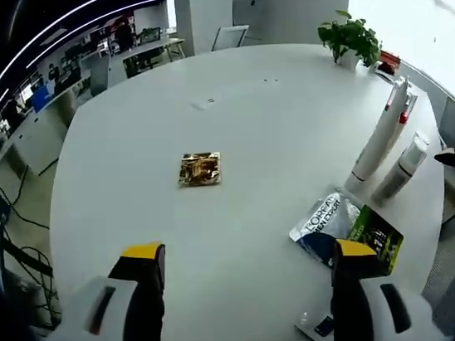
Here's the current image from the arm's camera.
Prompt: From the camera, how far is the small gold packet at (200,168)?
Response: 27.0 centimetres

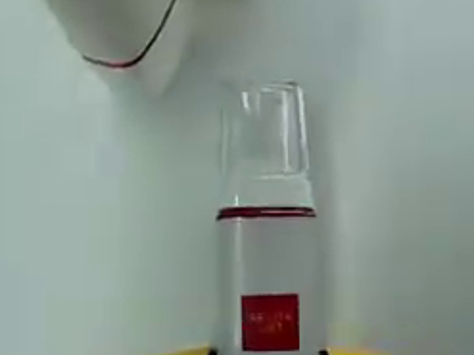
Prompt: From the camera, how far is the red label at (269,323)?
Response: 9.8 centimetres

